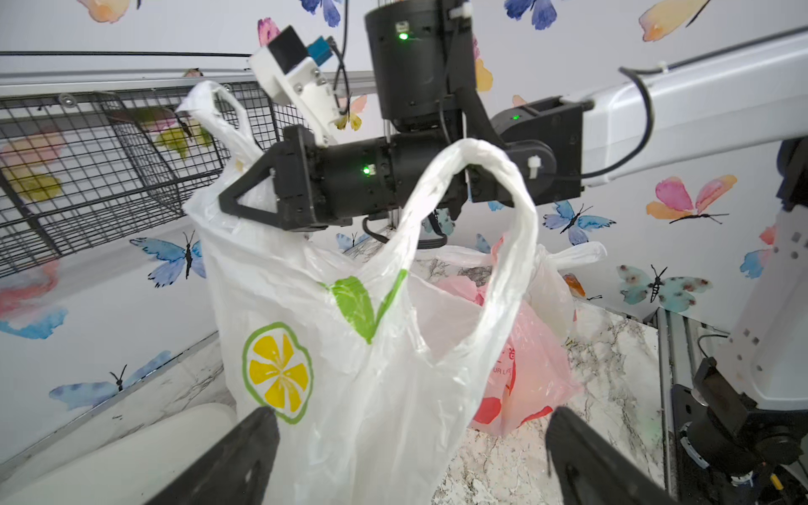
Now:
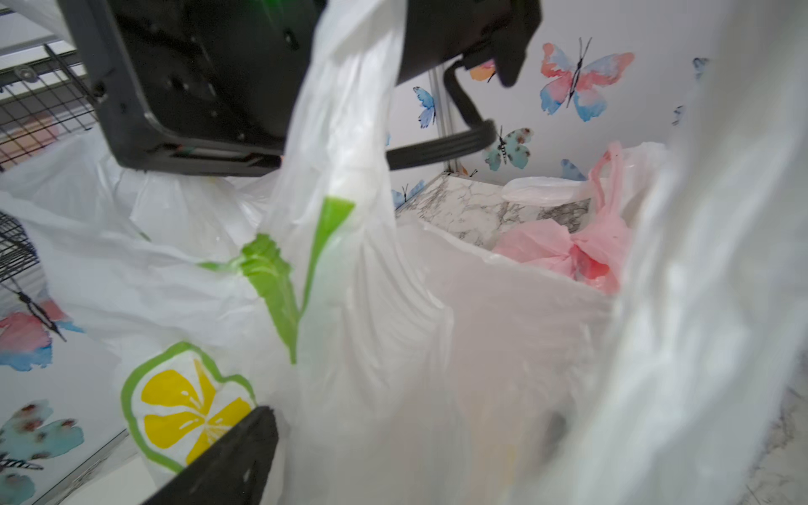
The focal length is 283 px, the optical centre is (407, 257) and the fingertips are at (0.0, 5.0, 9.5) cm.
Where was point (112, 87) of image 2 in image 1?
[296, 200]
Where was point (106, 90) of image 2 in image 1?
[291, 200]
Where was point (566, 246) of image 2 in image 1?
[474, 294]
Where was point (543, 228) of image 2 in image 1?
[461, 281]
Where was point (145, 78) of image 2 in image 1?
[313, 200]
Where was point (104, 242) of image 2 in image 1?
[267, 259]
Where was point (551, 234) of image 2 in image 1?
[465, 286]
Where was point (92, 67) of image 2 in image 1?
[289, 190]
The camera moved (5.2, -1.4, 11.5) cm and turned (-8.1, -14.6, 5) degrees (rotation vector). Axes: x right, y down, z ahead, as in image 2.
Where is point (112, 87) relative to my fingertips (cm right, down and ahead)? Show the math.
Match in image 1: (296, 200)
Lens distortion: small
Without the rotation = (296, 200) rotated by (8.1, 14.6, -5) degrees = (365, 169)
Disparity in x = 365 - 112 = 253 px
Pixels from centre = 365 - 407 = -42 px
Depth = (focal length * move right - pixels from centre * move ahead) / disparity = (283 * 5.2 - (-42) * 11.5) / 253 = (1471.6 - (-483)) / 253 = 1954.6 / 253 = 7.7 cm
Right of the camera: about -8.1 cm
Down from the camera: about -4.3 cm
Offset = (right, down, depth) - fingertips = (-8.1, -4.3, 7.7) - (0.0, 5.0, 9.5) = (-8.1, -9.3, -1.8) cm
Would closing now pinch that exact spot? no
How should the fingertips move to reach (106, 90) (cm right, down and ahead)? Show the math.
Match in image 1: (291, 200)
Lens distortion: small
Without the rotation = (291, 200) rotated by (8.1, 14.6, -5) degrees = (360, 169)
Disparity in x = 360 - 106 = 254 px
Pixels from centre = 360 - 407 = -47 px
Depth = (focal length * move right - pixels from centre * move ahead) / disparity = (283 * 5.2 - (-47) * 11.5) / 254 = (1471.6 - (-540.5)) / 254 = 2012.1 / 254 = 7.9 cm
Right of the camera: about -8.4 cm
Down from the camera: about -4.4 cm
Offset = (right, down, depth) - fingertips = (-8.4, -4.4, 7.9) - (0.0, 5.0, 9.5) = (-8.4, -9.4, -1.6) cm
Would closing now pinch that exact spot? no
